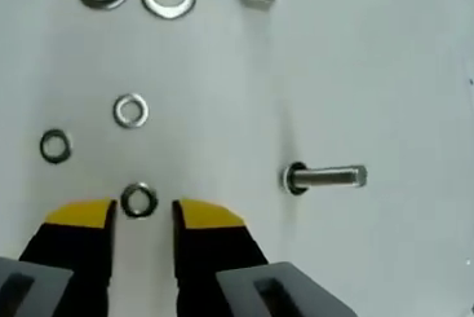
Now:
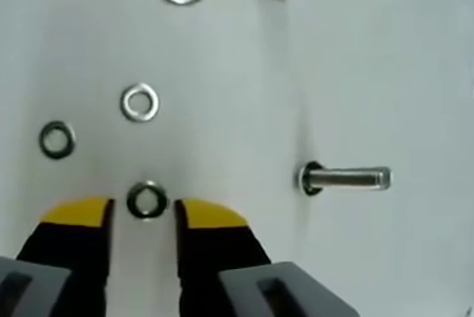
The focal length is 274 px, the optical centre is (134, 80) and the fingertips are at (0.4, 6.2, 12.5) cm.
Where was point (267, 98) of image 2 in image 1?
[252, 104]
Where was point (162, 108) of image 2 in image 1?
[151, 115]
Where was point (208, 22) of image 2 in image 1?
[195, 34]
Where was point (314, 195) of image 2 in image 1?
[299, 194]
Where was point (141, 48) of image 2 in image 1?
[132, 60]
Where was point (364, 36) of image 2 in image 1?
[349, 41]
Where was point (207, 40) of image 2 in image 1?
[193, 51]
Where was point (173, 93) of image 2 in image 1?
[162, 101]
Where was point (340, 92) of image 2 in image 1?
[323, 96]
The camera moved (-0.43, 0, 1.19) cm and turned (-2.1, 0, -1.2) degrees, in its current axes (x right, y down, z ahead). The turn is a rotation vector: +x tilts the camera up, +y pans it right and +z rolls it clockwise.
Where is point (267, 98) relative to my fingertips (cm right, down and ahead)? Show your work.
In image 1: (252, 104)
Lens distortion: too large to triangulate
Estimated depth: about 13.2 cm
Right of the camera: about 7.0 cm
Down from the camera: about 1.0 cm
Offset = (right, down, depth) - fingertips = (7.0, 1.0, 13.2) - (0.4, 6.2, 12.5) = (6.6, -5.2, 0.7) cm
Would closing now pinch that exact spot? no
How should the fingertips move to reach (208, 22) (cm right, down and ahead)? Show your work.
In image 1: (195, 34)
Lens distortion: too large to triangulate
Estimated depth: about 14.5 cm
Right of the camera: about 4.1 cm
Down from the camera: about -3.2 cm
Offset = (right, down, depth) - fingertips = (4.1, -3.2, 14.5) - (0.4, 6.2, 12.5) = (3.7, -9.4, 2.0) cm
Would closing now pinch that exact spot? no
